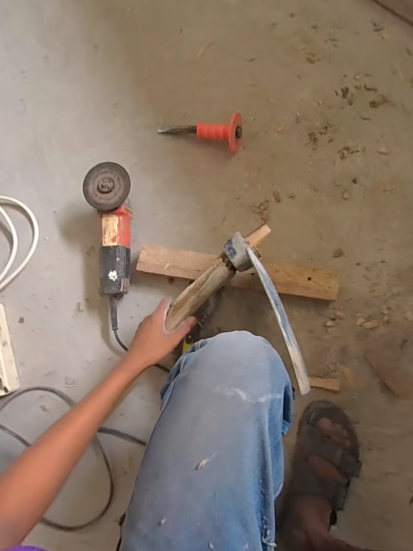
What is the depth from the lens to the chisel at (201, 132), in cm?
63.9
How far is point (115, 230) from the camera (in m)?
0.575
